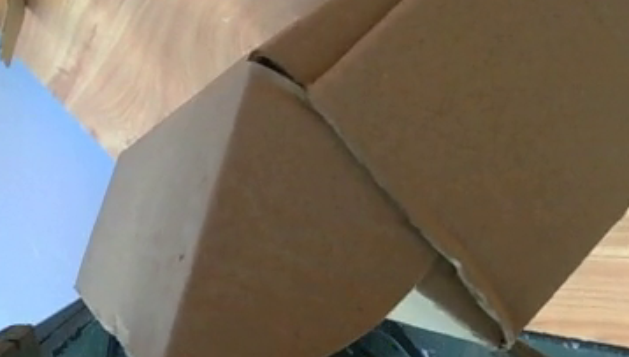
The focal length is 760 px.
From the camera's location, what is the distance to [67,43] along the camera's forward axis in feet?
1.85

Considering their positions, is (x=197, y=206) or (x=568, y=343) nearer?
(x=197, y=206)

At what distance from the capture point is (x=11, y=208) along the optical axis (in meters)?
0.76

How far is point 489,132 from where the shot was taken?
0.12 metres

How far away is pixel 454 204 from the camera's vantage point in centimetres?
11.4

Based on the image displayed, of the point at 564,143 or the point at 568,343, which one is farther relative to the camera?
the point at 568,343

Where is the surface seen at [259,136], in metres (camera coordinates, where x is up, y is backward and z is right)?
(0.006, -0.106, -0.008)

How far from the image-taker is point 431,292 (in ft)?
0.39

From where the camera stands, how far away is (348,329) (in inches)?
4.34

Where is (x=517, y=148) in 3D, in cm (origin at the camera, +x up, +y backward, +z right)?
(0.4, -11.8, 3.0)

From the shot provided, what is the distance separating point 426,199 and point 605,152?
0.03m

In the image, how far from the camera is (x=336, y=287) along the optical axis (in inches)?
4.30

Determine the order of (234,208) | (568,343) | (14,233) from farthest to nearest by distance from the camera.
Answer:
(14,233) > (568,343) > (234,208)

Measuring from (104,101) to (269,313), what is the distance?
0.54 meters

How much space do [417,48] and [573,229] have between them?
39mm

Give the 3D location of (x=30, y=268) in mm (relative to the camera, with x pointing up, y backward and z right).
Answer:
(-94, -767, -299)

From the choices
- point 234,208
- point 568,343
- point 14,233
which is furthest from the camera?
point 14,233

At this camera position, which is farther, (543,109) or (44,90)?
(44,90)

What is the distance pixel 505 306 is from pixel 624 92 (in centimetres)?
3.9

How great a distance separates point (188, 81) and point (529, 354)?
350 mm

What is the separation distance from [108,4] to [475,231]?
0.38 meters

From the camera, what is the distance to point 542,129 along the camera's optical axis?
119 millimetres

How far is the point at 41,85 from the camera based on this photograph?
0.78 meters
